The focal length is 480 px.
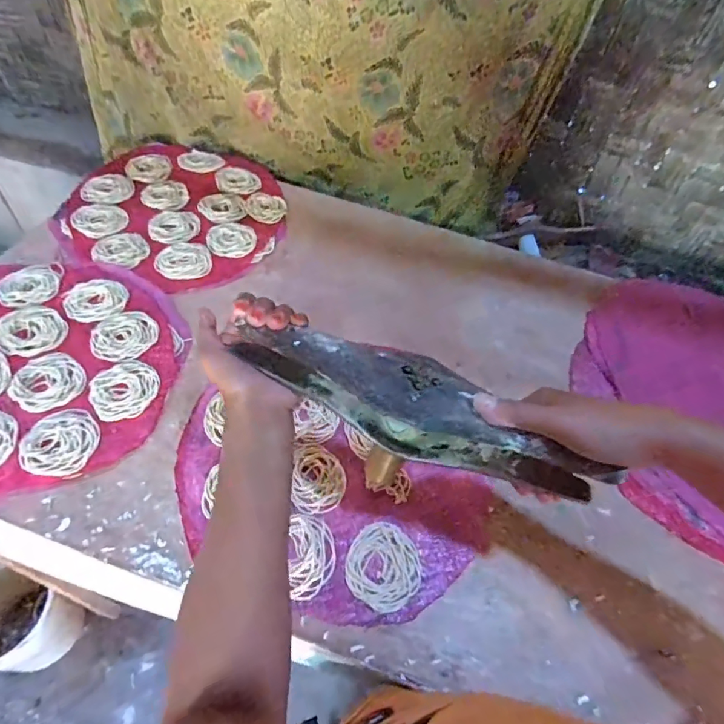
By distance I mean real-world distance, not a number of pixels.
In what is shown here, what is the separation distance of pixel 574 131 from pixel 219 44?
2.000 feet

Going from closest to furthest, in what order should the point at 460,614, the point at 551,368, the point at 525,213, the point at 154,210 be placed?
the point at 460,614
the point at 551,368
the point at 154,210
the point at 525,213

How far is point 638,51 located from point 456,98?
277 millimetres

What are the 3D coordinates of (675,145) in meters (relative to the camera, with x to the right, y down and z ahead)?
(0.525, -0.362, 0.797)

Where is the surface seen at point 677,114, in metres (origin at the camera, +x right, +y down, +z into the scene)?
(0.506, -0.398, 0.764)

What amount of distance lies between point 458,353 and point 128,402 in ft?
1.404

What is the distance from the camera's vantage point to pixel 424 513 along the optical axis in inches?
20.27

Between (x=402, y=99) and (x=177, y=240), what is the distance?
1.372ft

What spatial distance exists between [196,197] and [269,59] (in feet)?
0.824

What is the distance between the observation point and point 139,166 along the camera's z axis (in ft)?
2.669

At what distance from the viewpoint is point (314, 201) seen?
81.7 centimetres

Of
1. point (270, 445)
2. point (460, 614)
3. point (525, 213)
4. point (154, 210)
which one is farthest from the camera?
point (525, 213)

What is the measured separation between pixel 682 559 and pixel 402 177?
0.708 meters

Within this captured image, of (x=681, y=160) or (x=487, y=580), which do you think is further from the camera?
(x=681, y=160)

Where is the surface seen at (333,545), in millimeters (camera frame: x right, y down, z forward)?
(-29, 187, 486)

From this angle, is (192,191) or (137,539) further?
(192,191)

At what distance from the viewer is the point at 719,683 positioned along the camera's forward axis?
431 millimetres

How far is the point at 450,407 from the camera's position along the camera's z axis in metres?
0.354

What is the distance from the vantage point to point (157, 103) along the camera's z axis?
2.886 ft

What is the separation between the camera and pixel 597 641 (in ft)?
1.513

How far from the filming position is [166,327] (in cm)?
62.6

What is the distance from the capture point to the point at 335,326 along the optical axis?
718mm

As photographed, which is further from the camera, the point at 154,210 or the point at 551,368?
the point at 154,210
